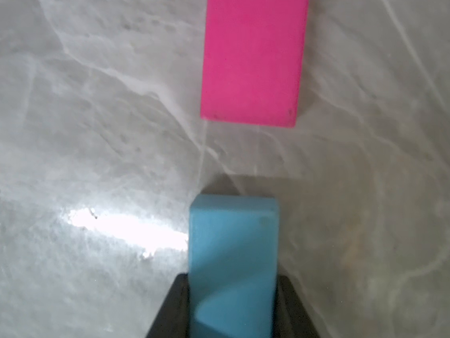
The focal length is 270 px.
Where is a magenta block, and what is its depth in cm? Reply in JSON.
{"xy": [258, 11], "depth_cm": 7.4}
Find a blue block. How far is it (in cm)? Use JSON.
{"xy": [233, 230], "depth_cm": 8.5}
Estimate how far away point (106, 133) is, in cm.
9.9
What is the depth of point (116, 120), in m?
0.10
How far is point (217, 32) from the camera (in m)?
0.08
